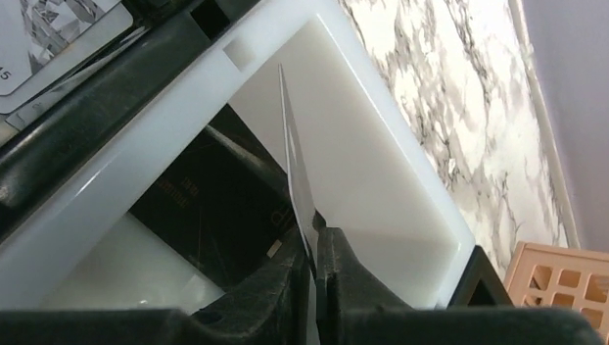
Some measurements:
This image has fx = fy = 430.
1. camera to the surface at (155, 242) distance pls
Depth: 163 mm.
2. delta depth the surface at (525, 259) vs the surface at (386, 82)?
About 98 mm.
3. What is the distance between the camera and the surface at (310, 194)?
169 mm.
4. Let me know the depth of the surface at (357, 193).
Its depth is about 159 mm.
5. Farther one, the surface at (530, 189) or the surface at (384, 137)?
Probably the surface at (530, 189).
